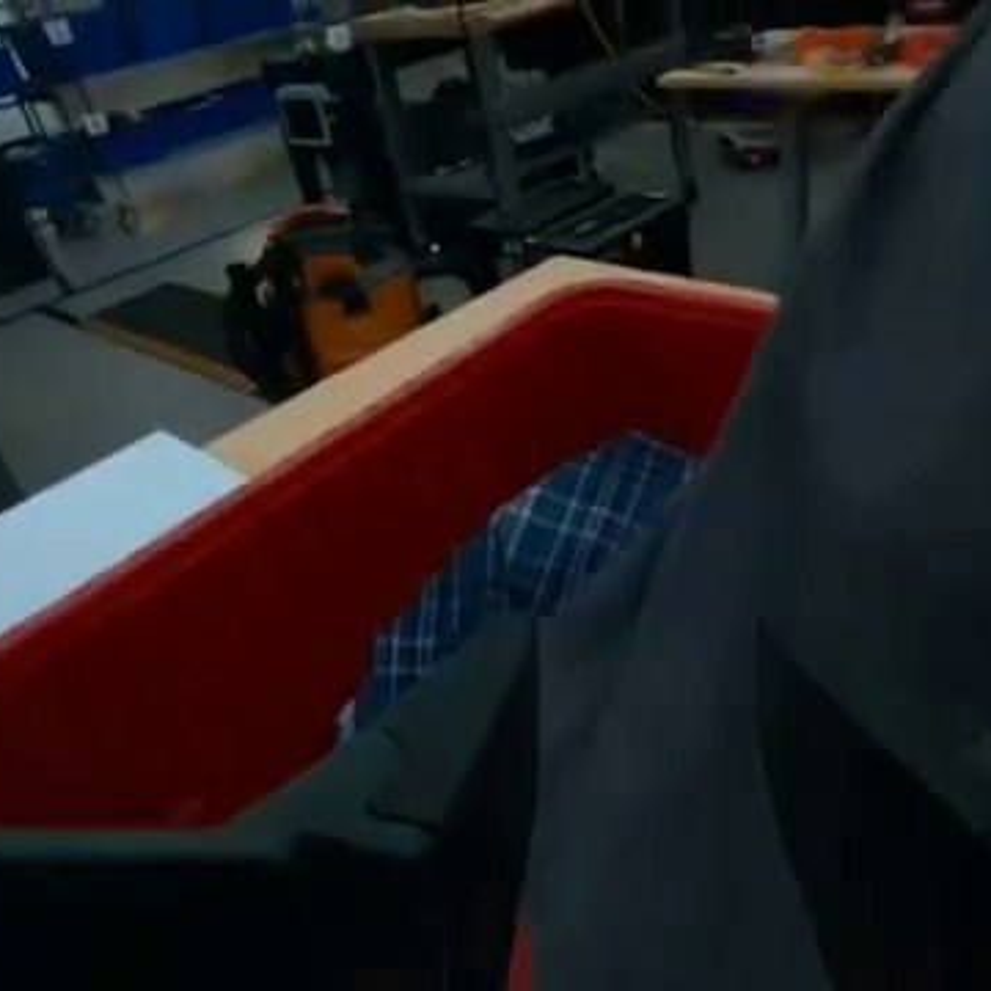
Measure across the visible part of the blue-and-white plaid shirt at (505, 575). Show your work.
Actual size ≈ 26.9 cm
Edges: (363, 682), (676, 448)
Apparent size = √((676 − 363)² + (682 − 448)²) = 391 px
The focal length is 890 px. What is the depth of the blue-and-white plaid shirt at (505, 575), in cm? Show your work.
Depth = focal length × actual size / apparent size = 890 × 26.9 / 391 = 61.2 cm
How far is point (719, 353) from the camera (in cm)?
60.8
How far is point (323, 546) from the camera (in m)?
0.525
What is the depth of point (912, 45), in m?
2.497
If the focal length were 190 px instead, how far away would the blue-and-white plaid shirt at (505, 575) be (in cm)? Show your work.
Depth = focal length × actual size / apparent size = 190 × 26.9 / 391 = 13.1 cm
